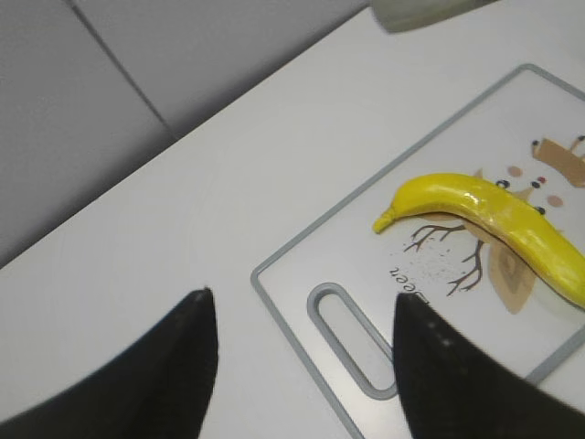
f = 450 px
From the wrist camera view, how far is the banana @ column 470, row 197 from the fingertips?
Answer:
Roughly 304 millimetres
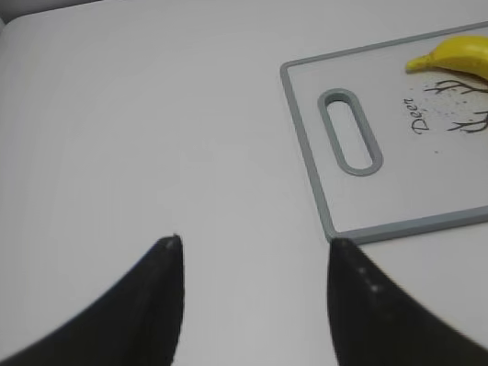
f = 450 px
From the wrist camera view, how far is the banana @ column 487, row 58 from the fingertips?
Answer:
Roughly 389 millimetres
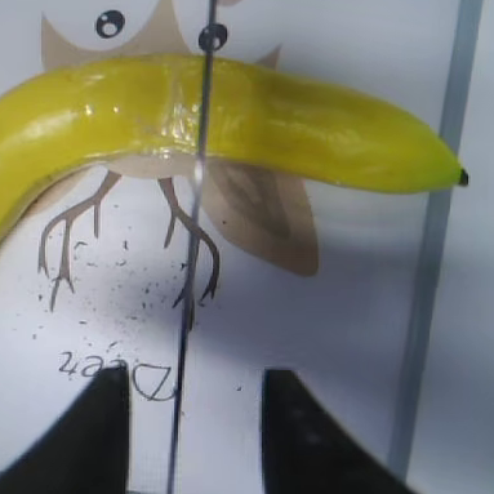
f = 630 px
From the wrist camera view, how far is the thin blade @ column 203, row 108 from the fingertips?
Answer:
Roughly 109 millimetres
